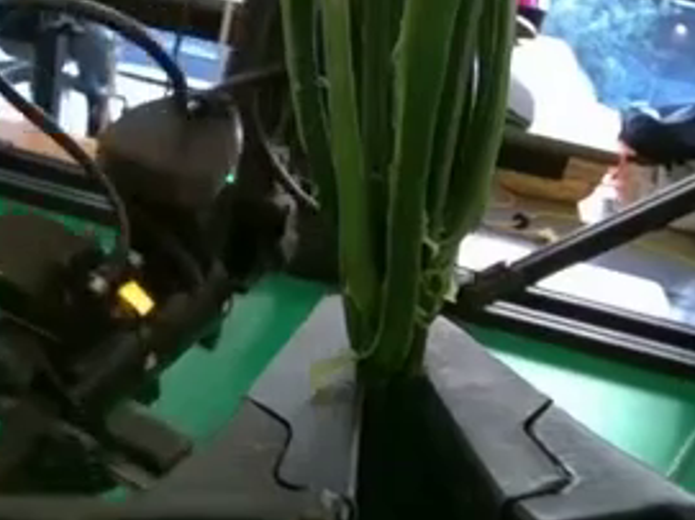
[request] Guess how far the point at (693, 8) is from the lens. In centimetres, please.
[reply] 342.3
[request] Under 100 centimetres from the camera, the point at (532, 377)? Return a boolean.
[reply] True
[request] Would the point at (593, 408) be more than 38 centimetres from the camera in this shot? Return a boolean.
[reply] True
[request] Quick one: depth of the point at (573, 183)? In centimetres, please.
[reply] 107.1
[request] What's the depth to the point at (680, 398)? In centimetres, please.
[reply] 71.5
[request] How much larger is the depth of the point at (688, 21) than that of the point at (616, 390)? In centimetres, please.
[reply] 274.1
